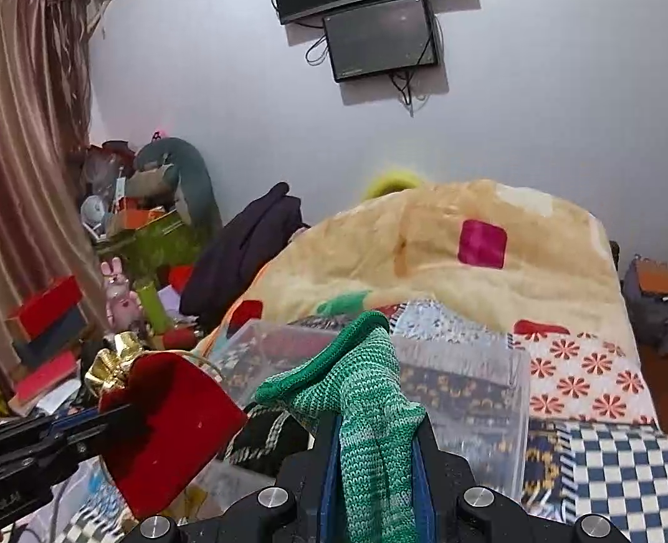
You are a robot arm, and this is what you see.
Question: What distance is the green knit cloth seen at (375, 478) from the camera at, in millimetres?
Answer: 89

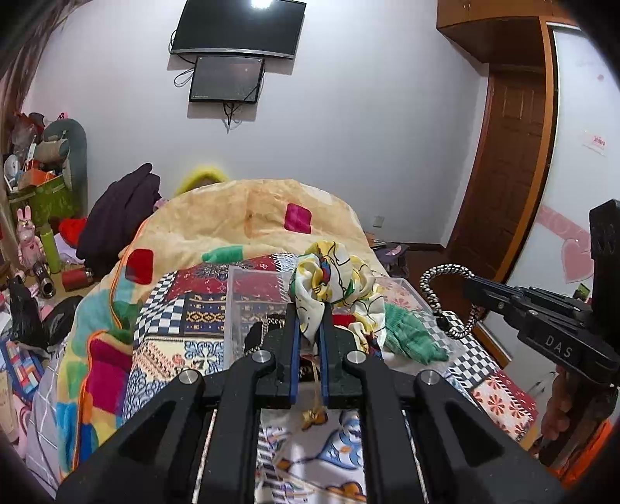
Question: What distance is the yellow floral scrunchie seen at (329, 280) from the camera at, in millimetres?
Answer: 115

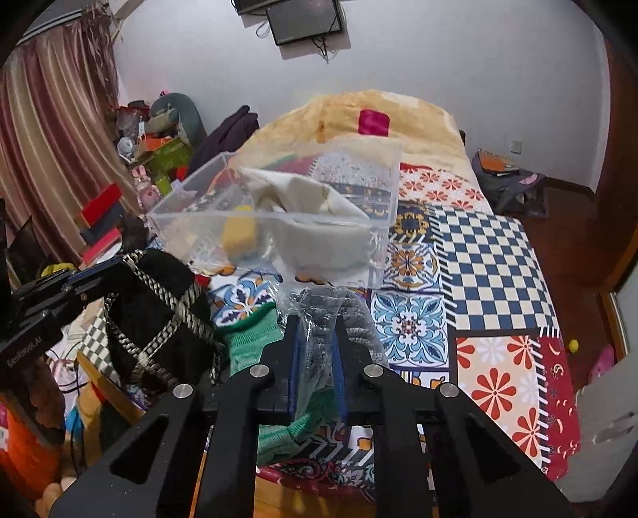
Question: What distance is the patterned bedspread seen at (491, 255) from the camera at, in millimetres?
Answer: 207

